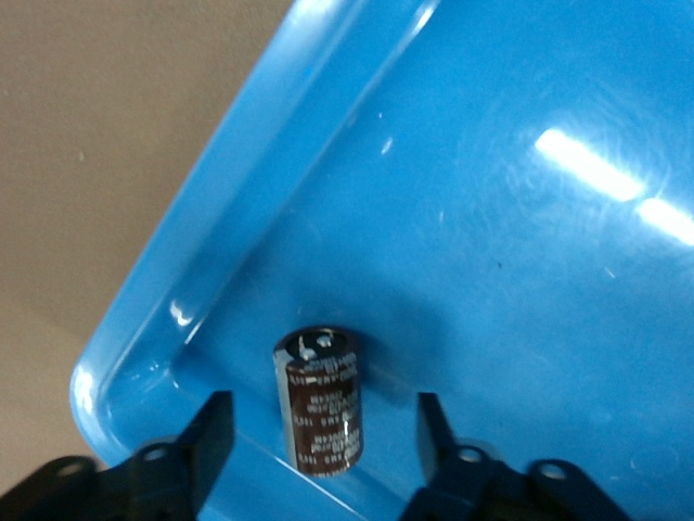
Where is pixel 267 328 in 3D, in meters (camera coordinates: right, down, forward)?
(-0.032, 0.024, 0.162)

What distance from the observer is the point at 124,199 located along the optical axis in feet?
0.51

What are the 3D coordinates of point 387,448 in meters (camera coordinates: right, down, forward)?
(0.015, 0.076, 0.174)

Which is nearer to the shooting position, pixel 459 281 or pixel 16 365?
pixel 459 281

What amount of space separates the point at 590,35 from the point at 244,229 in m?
0.12

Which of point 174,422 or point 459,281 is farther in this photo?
point 174,422

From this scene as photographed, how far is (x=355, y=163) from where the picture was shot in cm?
13.6

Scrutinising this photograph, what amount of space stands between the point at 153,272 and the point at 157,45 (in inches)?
2.93

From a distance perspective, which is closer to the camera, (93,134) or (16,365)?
(93,134)

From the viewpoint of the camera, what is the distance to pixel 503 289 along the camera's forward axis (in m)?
0.14

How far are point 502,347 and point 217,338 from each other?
109mm

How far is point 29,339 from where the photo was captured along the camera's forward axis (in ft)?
0.60

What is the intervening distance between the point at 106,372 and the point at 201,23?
4.69 inches

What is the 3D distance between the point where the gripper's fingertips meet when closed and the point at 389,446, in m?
0.03

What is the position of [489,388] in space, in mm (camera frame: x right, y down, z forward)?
(52, 46, 158)

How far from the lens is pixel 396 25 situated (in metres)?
0.12

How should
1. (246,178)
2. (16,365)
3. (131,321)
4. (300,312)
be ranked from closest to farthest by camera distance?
(246,178) → (131,321) → (300,312) → (16,365)

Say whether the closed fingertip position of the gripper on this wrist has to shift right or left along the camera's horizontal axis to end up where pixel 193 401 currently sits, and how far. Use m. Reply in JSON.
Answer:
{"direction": "left", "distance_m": 0.055}

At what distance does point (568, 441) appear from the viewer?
0.16m

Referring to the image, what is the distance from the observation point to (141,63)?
138 millimetres

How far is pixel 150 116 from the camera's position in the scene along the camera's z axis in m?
0.14

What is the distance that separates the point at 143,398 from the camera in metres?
0.16

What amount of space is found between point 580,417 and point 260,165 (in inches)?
5.75

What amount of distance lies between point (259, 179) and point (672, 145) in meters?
0.12

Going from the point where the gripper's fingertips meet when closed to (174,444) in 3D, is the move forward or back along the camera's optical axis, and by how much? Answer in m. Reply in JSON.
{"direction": "back", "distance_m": 0.047}

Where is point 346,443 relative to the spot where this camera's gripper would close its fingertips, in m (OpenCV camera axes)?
(0.009, -0.001, -0.021)

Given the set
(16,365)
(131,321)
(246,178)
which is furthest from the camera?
(16,365)
